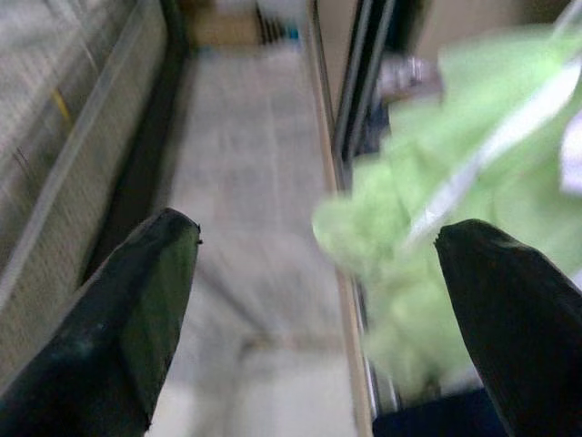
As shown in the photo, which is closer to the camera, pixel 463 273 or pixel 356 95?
pixel 463 273

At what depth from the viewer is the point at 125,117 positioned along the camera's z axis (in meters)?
0.77

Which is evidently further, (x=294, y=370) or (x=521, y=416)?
(x=294, y=370)

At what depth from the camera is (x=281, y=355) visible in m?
0.77

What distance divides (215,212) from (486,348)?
91.9 cm

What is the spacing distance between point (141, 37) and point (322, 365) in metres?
0.82

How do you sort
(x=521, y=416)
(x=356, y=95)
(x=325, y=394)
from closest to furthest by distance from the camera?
(x=521, y=416)
(x=325, y=394)
(x=356, y=95)

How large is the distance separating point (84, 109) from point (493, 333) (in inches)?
28.21

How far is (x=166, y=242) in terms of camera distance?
7.9 centimetres

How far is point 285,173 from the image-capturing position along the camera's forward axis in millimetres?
1048

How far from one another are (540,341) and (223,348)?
773 mm

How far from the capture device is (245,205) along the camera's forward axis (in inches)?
38.66

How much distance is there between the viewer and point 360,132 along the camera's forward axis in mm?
906

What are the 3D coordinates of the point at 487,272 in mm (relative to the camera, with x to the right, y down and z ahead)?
(41, 12, 78)

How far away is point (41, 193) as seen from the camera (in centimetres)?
52.4

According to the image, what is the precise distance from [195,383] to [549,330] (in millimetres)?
774

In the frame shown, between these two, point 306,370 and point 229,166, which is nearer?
point 306,370

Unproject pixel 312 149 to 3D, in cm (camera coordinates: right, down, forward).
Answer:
(6.2, -19.5, 110.7)

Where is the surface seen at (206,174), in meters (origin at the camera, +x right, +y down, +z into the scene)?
(-0.238, -0.115, 1.045)

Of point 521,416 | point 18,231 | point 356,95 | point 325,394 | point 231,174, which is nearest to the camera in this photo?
point 521,416

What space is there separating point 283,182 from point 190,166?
275 millimetres

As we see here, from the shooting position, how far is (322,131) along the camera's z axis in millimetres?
1145

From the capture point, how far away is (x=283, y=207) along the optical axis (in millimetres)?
979
